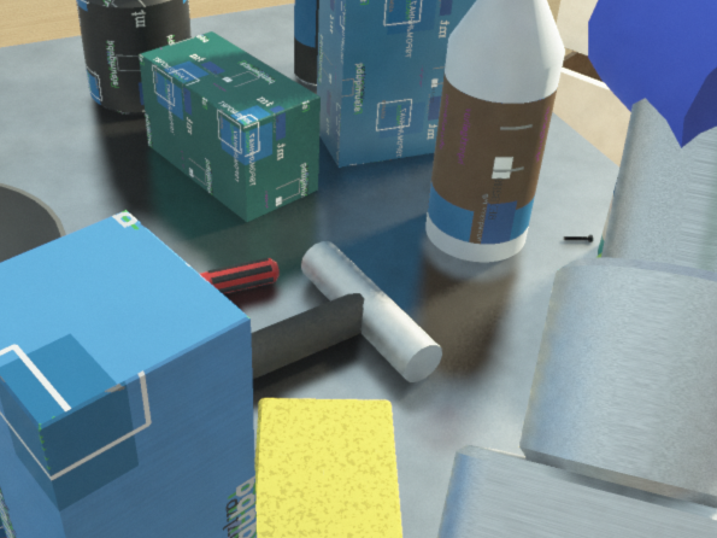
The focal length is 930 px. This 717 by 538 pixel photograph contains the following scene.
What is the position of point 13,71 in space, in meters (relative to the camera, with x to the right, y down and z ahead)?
(-0.298, -0.170, 0.797)

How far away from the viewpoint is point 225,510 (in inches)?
12.20

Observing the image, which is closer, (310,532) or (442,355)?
(310,532)

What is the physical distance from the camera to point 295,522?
41.6 centimetres

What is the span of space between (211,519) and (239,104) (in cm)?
36.6

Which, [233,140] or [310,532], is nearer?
[310,532]

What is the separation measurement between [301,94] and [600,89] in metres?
0.85

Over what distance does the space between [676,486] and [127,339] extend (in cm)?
14.9

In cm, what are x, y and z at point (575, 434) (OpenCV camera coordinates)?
(5.7, 4.3, 24.7)

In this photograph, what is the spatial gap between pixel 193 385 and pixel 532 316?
0.36 meters

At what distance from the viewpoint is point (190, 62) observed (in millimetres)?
660

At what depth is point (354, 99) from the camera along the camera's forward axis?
671 mm

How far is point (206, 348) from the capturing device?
0.26m

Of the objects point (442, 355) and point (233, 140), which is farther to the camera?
point (233, 140)

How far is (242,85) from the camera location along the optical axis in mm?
637

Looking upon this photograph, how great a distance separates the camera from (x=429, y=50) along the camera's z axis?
66.7 cm

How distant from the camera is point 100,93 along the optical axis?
74.0cm

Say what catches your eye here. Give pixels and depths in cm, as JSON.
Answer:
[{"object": "bottle", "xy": [495, 110], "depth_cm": 55.2}, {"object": "sponge", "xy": [328, 509], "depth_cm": 42.3}, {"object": "box", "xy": [231, 123], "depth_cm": 60.6}]
